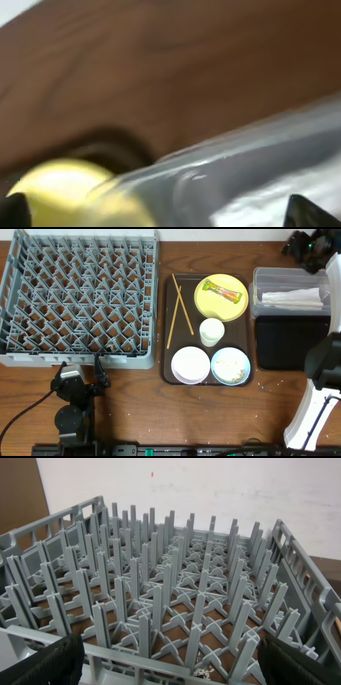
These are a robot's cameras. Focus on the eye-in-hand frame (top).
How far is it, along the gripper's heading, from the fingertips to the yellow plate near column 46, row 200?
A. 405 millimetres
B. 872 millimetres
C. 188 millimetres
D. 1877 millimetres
C
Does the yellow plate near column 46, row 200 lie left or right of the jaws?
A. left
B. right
A
